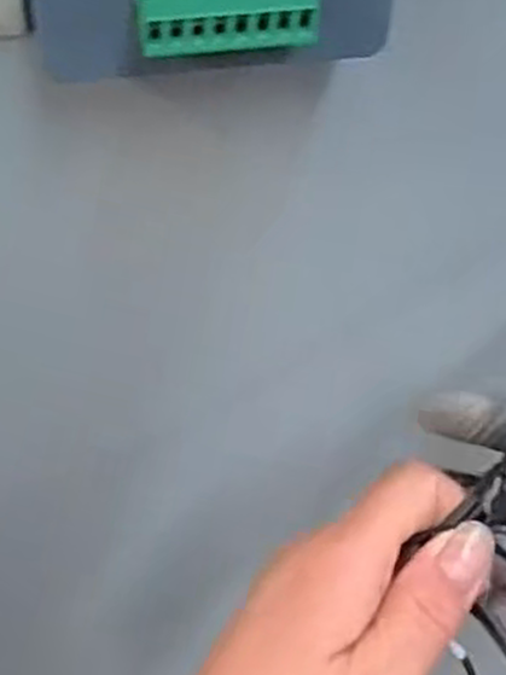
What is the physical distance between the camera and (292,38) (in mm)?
220

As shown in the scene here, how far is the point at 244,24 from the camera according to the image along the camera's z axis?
0.216 meters

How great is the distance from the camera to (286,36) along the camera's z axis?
220 mm

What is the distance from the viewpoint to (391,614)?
0.903 ft

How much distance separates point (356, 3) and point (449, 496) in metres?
0.155

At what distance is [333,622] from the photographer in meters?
0.270

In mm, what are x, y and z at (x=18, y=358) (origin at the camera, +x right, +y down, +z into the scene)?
(-128, 11, 502)

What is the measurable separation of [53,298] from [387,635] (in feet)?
0.971

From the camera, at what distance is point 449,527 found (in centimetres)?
29.1

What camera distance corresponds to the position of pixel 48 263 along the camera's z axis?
0.500 meters

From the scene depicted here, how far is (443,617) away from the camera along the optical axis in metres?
0.274

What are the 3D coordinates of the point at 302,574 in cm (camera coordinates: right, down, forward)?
(1.4, 7.0, 28.1)

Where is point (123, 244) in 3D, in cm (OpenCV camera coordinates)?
(-7.1, -5.1, 50.6)

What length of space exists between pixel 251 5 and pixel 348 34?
36mm

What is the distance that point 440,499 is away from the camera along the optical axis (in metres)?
0.297
